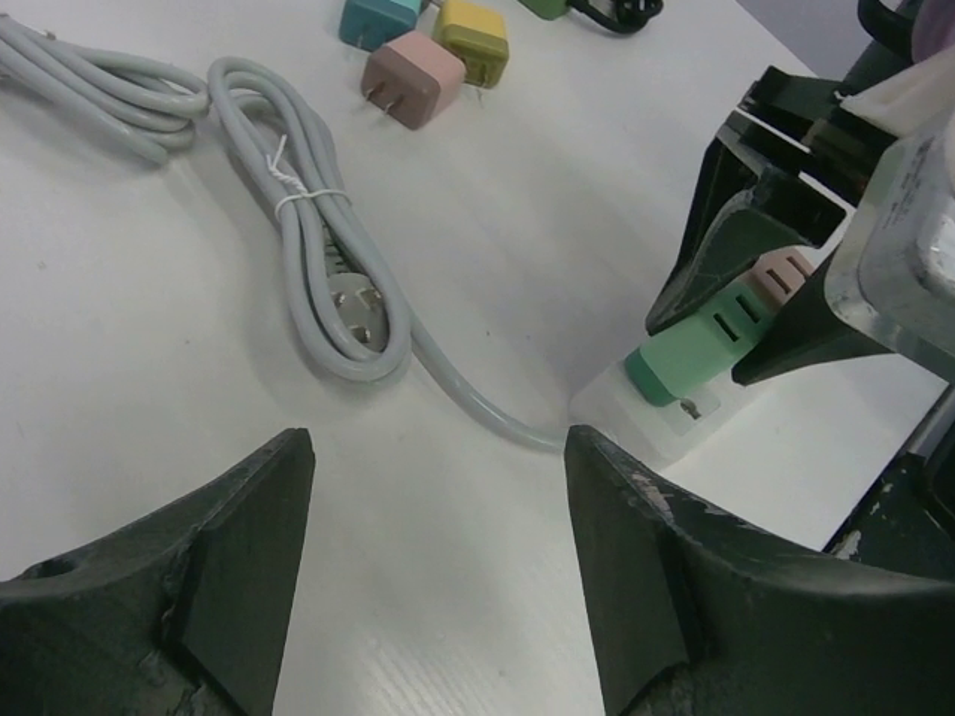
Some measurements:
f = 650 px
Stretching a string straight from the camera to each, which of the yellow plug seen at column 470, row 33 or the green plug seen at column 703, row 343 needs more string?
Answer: The yellow plug.
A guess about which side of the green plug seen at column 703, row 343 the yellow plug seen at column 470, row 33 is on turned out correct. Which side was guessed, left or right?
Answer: Left.
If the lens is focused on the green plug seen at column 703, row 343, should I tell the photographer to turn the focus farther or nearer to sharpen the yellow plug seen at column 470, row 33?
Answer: Farther.
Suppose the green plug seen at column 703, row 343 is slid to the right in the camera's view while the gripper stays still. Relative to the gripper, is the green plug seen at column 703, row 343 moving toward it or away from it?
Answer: Away from it.
